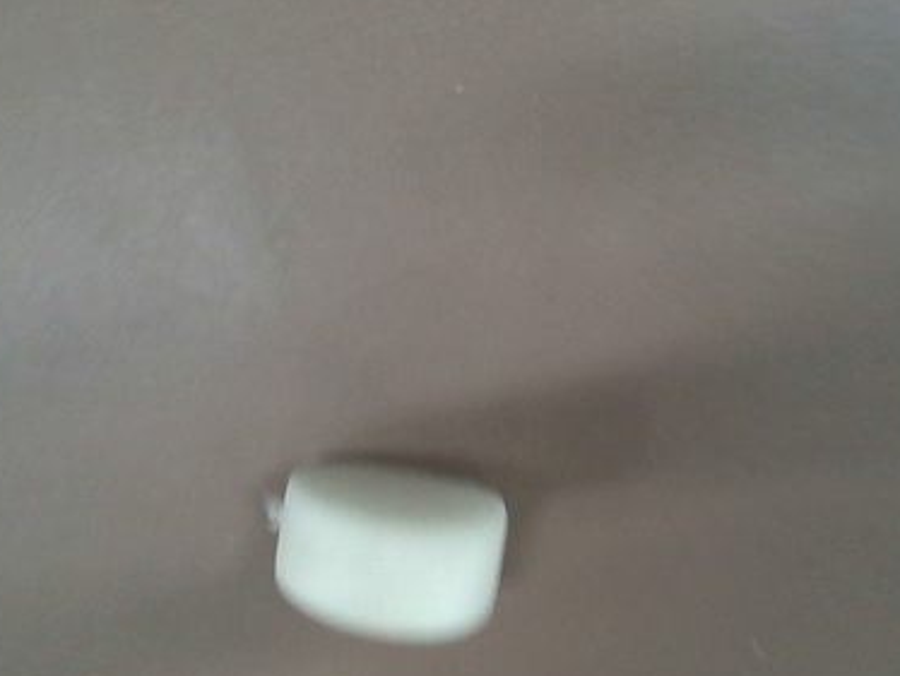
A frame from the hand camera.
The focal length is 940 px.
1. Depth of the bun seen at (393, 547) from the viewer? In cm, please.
24.1 cm
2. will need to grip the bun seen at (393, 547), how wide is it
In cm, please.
6.5 cm
